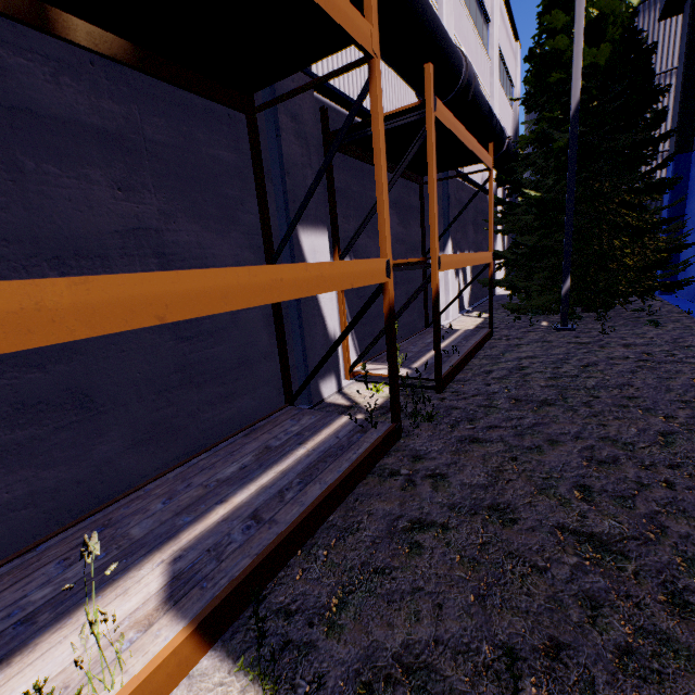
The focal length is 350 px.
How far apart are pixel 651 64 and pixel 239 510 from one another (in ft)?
46.3

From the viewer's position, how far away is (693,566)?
7.80 feet

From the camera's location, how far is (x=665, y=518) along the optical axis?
281 cm

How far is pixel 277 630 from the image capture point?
2.21m

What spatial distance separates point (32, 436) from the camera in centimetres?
286

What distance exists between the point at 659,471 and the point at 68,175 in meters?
6.07

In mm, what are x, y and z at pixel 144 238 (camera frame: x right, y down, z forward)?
(-2067, -1114, 3547)

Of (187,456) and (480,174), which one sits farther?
(480,174)

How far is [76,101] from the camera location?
9.89 feet

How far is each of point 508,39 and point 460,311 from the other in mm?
18080

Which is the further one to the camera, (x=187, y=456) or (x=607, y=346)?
(x=607, y=346)

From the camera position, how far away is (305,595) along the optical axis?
95.4 inches

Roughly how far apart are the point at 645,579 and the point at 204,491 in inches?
139

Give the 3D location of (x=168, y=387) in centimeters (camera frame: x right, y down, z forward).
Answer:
(-197, 44, 383)

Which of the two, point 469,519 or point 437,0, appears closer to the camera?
point 469,519

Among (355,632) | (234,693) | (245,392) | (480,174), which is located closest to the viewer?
(234,693)

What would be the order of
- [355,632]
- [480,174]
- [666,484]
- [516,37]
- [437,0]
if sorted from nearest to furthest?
[355,632], [666,484], [437,0], [480,174], [516,37]

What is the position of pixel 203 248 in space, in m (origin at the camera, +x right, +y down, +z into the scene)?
(-1.70, -1.18, 4.11)

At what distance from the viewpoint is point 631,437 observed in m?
4.02

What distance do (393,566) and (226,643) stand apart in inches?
47.1

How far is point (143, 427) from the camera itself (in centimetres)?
362

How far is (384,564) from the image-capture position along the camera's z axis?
2.62 m

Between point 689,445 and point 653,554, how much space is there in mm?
1993
